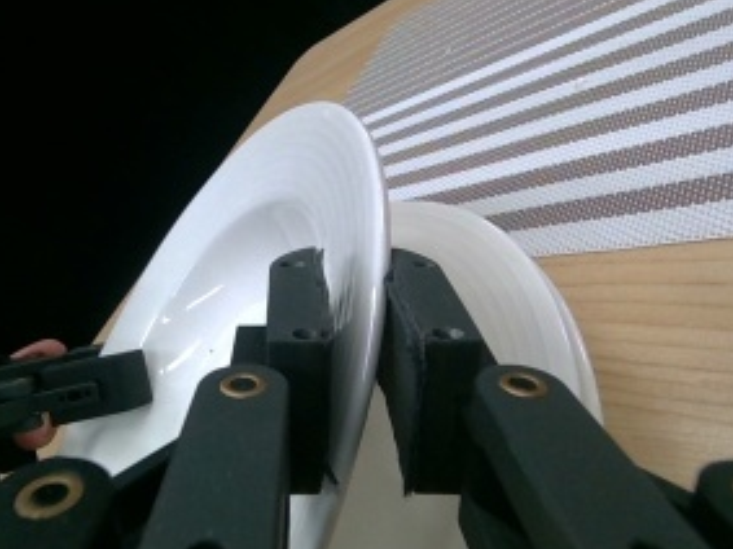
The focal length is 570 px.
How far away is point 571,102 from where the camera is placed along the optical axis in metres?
0.26

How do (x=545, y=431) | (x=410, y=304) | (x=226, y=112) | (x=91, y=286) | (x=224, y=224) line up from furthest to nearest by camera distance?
1. (x=226, y=112)
2. (x=91, y=286)
3. (x=224, y=224)
4. (x=410, y=304)
5. (x=545, y=431)

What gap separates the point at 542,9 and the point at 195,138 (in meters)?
1.09

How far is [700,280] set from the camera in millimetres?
164

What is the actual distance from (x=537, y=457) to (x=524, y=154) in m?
0.21

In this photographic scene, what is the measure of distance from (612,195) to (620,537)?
0.568ft

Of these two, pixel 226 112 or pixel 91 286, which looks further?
pixel 226 112

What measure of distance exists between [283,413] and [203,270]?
16.1cm

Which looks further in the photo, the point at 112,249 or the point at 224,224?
the point at 112,249

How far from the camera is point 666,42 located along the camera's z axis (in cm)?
23.8

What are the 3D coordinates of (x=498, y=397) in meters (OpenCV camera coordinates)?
(0.016, 0.015, 0.071)

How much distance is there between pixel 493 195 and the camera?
0.814ft

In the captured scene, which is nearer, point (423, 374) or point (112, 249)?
point (423, 374)

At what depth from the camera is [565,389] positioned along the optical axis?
74 mm

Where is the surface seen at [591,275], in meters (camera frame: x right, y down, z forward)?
(0.071, 0.000, 0.188)

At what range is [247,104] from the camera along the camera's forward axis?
4.470 ft

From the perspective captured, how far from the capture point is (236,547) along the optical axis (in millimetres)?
48

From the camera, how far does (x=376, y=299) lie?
9.0 centimetres

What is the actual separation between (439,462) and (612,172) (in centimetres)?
16.5

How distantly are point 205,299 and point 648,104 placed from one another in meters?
0.18

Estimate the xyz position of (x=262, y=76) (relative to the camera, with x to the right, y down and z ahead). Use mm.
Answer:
(-259, -495, 1375)

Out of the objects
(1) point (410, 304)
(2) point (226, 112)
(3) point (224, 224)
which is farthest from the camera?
(2) point (226, 112)

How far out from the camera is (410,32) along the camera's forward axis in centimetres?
45.9
